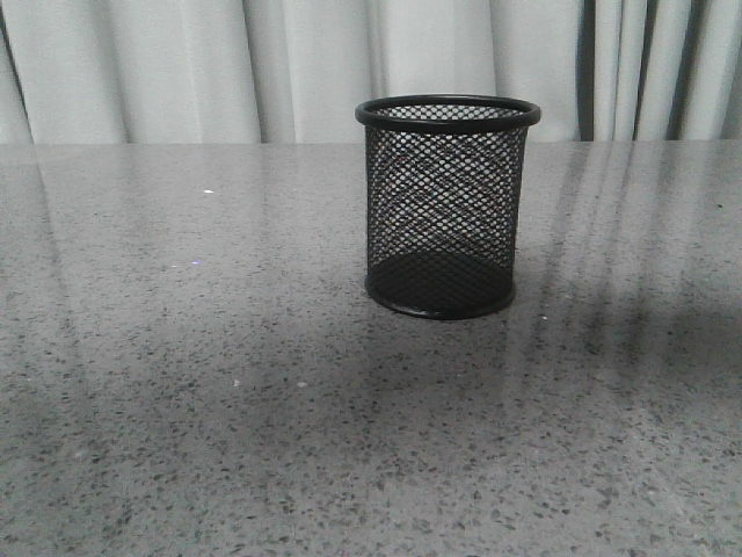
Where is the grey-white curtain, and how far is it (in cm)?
(96, 71), 64.0 cm
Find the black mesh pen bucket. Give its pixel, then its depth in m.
(445, 179), 0.253 m
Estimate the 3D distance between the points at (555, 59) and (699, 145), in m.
0.201
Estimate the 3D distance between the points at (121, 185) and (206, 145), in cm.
12.0
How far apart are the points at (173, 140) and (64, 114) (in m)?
0.120
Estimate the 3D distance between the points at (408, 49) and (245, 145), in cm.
21.8
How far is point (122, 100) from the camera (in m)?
0.684
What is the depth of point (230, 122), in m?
0.660
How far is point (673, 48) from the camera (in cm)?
65.7
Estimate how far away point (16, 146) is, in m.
0.668
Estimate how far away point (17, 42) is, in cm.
62.6
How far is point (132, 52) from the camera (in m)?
0.680
